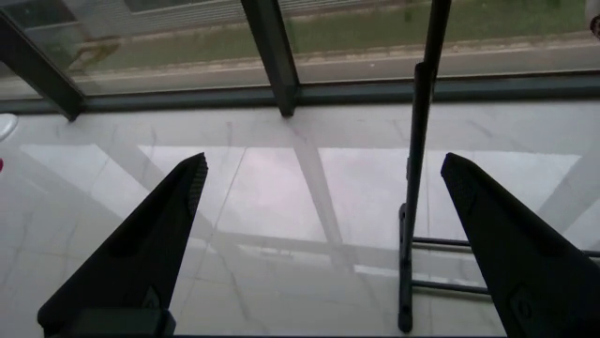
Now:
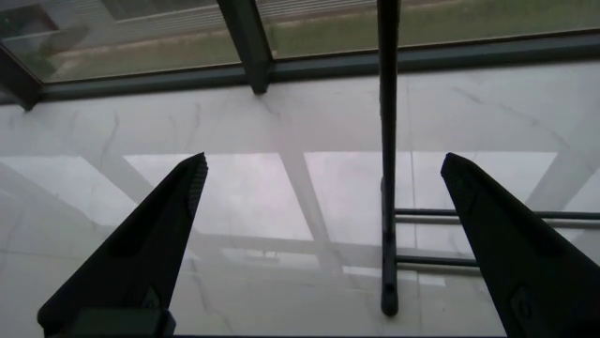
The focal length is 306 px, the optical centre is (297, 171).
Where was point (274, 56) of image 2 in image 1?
[301, 81]
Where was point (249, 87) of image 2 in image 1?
[278, 110]
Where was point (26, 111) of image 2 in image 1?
[70, 121]
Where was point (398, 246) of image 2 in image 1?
[414, 271]
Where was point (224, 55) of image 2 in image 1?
[254, 77]
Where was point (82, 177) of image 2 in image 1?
[127, 191]
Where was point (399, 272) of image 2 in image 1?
[414, 295]
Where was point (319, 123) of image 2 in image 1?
[343, 149]
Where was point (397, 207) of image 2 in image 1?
[414, 236]
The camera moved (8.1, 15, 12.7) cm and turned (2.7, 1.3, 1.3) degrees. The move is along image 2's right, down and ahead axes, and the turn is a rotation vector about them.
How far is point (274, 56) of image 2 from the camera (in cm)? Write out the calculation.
Same point in image 1: (301, 81)
Lens distortion: small
Corrected for the turn = (301, 81) rotated by (-2.7, -1.3, -1.3) degrees = (292, 96)
Shift in y = 96 - 56 = 40 px
Pixels from centre = 96 - 171 = -75 px
Depth = (focal length · move down - pixels from centre · move ahead) / shift = (306 · 15 - (-75) · 12.7) / 40 = (4590 - (-952.5)) / 40 = 5542.5 / 40 = 138.6 cm
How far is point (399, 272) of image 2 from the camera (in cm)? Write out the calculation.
Same point in image 1: (414, 295)
Lens distortion: small
Corrected for the turn = (414, 295) rotated by (-2.7, -1.3, -1.3) degrees = (411, 308)
Shift in y = 308 - 272 = 36 px
Pixels from centre = 308 - 171 = 137 px
Depth = (focal length · move down - pixels from centre · move ahead) / shift = (306 · 15 - 137 · 12.7) / 36 = (4590 - 1739.9) / 36 = 2850.1 / 36 = 79.2 cm
